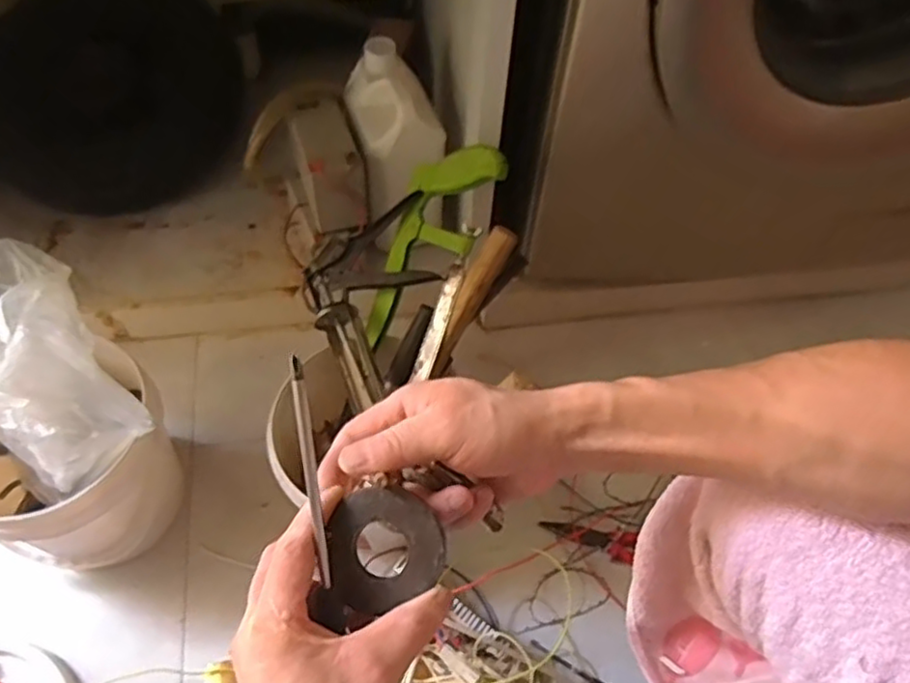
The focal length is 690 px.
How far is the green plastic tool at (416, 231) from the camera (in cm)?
78.2
